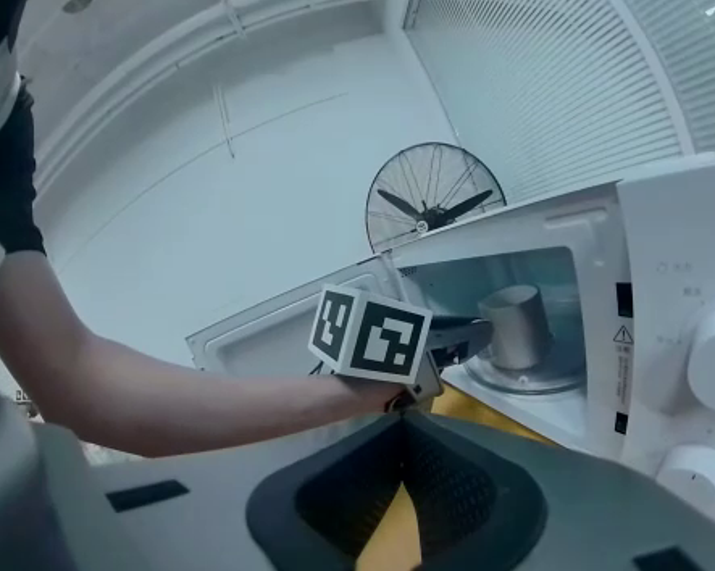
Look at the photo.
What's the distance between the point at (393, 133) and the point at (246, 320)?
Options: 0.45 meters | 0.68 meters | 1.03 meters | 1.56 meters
1.56 meters
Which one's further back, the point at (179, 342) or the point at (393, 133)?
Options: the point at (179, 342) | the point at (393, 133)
the point at (179, 342)
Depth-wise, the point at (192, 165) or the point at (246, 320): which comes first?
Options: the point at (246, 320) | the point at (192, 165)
the point at (246, 320)
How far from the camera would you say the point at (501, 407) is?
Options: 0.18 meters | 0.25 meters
0.25 meters
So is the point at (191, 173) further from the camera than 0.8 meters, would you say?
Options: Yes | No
Yes
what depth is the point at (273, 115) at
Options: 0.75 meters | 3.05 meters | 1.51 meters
1.51 meters
